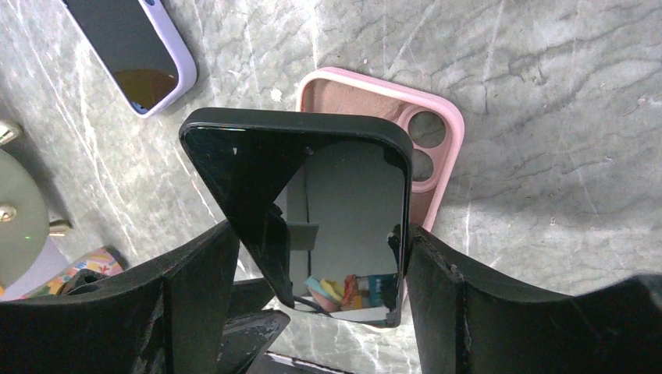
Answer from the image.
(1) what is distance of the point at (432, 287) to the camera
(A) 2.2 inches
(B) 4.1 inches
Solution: (B) 4.1 inches
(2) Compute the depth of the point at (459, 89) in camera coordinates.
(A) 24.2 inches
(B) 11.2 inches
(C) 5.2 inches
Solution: (C) 5.2 inches
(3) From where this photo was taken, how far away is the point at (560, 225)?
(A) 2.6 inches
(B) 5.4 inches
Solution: (B) 5.4 inches
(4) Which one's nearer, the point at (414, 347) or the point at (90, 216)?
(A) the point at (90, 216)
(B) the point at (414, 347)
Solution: (B) the point at (414, 347)
